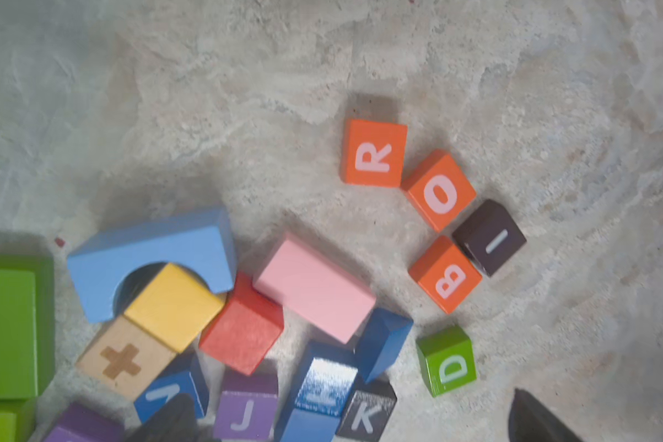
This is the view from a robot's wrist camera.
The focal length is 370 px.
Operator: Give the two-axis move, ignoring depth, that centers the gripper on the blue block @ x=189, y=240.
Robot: left 6.9 cm and up 0.3 cm
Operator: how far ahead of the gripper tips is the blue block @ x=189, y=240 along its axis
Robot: 6.6 cm
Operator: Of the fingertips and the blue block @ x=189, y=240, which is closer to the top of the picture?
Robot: the blue block @ x=189, y=240
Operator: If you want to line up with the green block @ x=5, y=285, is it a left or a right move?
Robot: left
